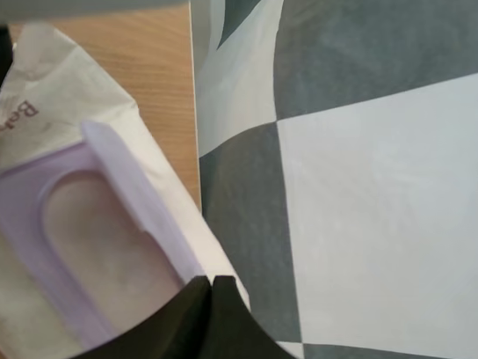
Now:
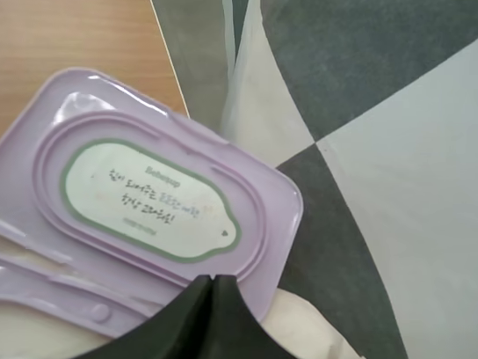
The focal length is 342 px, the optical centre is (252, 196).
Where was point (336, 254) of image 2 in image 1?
[265, 197]
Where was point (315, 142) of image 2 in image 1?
[276, 121]
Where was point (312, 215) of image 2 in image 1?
[258, 168]
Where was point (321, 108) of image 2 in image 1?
[288, 100]
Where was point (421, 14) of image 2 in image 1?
[363, 69]
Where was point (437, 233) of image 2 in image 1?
[330, 196]
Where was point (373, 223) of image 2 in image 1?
[296, 182]
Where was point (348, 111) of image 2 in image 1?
[304, 108]
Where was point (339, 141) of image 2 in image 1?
[292, 125]
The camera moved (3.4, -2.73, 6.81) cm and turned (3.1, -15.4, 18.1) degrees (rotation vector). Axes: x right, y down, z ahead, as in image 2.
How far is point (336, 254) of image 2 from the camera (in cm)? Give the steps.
Match in image 1: (265, 197)
Lens distortion: small
Without the rotation = (265, 197) rotated by (-3.1, 15.4, -18.1) degrees = (361, 197)
Parallax in y = 197 - 254 = -57 px
Pixels from centre = 197 - 196 = 1 px
Depth = (focal length * move down - pixels from centre * move ahead) / parallax = (342 * (-2.73) - 1 * 6.81) / (-57) = (-933.66 - 6.81) / (-57) = -940.47 / (-57) = 16.5 cm
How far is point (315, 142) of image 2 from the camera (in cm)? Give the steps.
Match in image 1: (276, 121)
Lens distortion: small
Without the rotation = (276, 121) rotated by (-3.1, 15.4, -18.1) degrees = (347, 118)
Parallax in x = 347 - 315 = 32 px
Pixels from centre = 347 - 252 = 95 px
Depth = (focal length * move right - pixels from centre * move ahead) / parallax = (342 * 3.4 - 95 * 6.81) / 32 = (1162.8 - 646.95) / 32 = 515.85 / 32 = 16.1 cm
